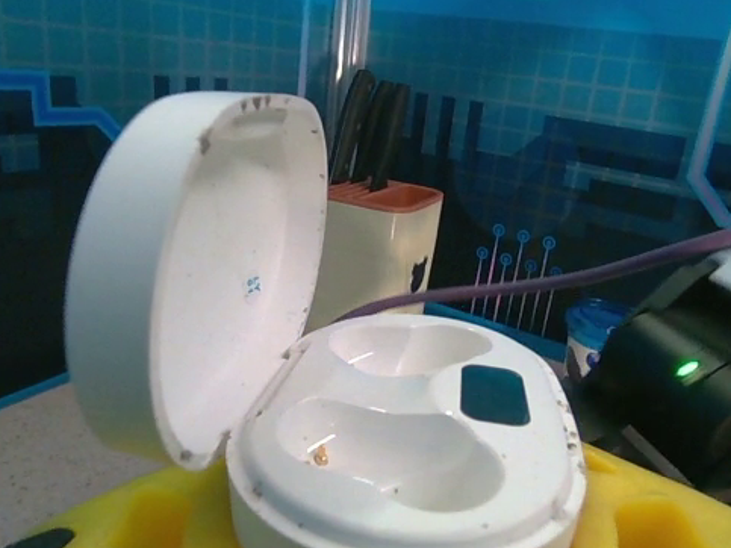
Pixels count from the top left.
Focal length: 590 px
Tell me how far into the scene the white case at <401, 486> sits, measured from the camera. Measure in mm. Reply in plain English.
The camera is separated from the white case at <401, 486> by 58 mm.
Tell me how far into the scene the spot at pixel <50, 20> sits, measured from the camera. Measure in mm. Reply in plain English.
The camera is separated from the spot at pixel <50, 20> by 537 mm.
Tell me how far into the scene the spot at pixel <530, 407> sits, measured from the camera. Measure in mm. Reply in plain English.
The camera is separated from the spot at pixel <530, 407> by 69 mm.
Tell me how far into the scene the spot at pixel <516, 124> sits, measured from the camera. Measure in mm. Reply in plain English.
The camera is separated from the spot at pixel <516, 124> by 773 mm.
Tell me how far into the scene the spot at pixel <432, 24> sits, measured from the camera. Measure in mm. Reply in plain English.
The camera is separated from the spot at pixel <432, 24> by 803 mm.
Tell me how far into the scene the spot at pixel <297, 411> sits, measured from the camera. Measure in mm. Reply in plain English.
The camera is separated from the spot at pixel <297, 411> by 64 mm.
